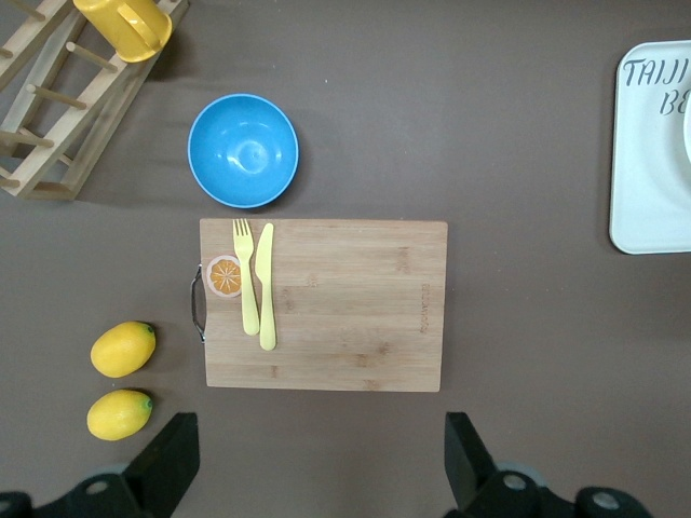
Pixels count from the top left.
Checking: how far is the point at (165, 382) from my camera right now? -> 60.3 centimeters
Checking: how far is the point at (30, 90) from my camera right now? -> 42.1 centimeters
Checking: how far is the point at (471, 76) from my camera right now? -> 53.5 centimeters
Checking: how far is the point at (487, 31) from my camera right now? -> 52.7 centimeters
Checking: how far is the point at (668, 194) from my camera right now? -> 54.9 centimeters
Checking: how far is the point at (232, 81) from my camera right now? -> 54.1 centimeters
